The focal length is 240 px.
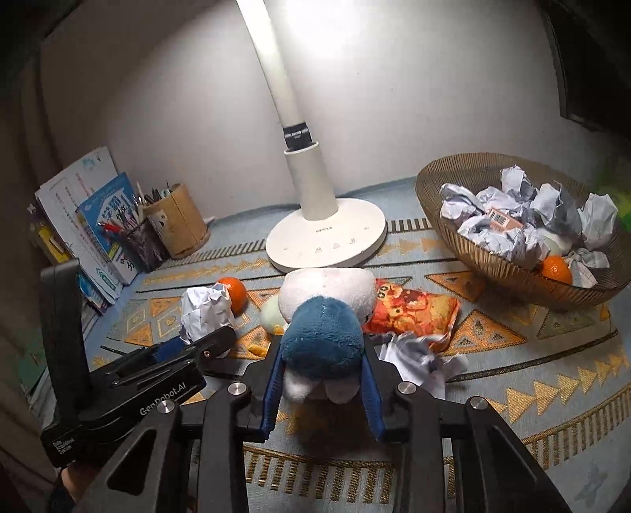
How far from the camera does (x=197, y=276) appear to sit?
341mm

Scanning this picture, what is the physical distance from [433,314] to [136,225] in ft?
1.740

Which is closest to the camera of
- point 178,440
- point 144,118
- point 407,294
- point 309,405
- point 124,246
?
point 178,440

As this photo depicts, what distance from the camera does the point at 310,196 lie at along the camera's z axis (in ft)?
0.992

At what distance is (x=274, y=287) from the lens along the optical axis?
0.893 feet

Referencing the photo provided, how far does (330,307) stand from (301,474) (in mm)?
120

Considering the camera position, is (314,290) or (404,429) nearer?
(404,429)

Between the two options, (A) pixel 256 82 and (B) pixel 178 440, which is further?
(A) pixel 256 82

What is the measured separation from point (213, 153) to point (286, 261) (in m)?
0.257

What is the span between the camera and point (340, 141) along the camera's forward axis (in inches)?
12.43

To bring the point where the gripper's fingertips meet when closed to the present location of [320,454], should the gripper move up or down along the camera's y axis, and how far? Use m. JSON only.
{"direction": "down", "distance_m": 0.081}

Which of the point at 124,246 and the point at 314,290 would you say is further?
the point at 124,246

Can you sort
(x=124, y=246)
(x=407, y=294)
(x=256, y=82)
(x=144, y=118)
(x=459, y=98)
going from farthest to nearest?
(x=124, y=246) → (x=144, y=118) → (x=256, y=82) → (x=459, y=98) → (x=407, y=294)

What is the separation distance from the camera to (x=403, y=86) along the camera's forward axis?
9.42 inches

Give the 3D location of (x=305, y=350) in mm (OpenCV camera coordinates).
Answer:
(-5, 30, 100)

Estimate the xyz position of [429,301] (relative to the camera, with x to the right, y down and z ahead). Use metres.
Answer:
(0.086, 0.017, 0.175)

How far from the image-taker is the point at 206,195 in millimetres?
411

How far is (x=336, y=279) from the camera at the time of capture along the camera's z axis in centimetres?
12.9

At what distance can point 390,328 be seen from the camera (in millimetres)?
179

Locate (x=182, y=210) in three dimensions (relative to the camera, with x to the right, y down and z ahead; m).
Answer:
(-0.236, -0.120, 0.360)

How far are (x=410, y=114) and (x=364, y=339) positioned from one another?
0.322 metres

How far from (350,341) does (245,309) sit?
0.602 feet

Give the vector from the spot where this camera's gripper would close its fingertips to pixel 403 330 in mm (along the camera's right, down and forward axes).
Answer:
(63, 2, 43)

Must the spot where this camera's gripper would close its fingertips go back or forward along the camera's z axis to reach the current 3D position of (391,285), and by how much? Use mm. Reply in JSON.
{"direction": "forward", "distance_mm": 69}

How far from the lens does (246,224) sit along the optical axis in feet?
1.371

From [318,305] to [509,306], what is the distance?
0.595 ft

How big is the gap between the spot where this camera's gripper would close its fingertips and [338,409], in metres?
0.063
